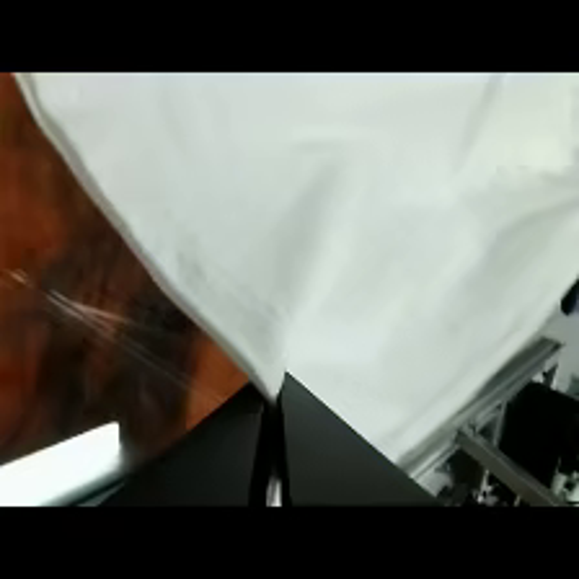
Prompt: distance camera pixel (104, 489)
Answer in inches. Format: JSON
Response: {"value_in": 12.1}

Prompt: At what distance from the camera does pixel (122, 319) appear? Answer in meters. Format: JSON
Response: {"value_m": 0.277}

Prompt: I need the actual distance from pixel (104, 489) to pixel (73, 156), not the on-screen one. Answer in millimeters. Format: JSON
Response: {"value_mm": 167}

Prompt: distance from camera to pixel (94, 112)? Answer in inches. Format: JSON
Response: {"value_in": 8.9}

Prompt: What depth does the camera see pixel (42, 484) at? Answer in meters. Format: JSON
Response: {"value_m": 0.276}

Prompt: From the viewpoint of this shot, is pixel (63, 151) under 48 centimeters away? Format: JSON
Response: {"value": true}

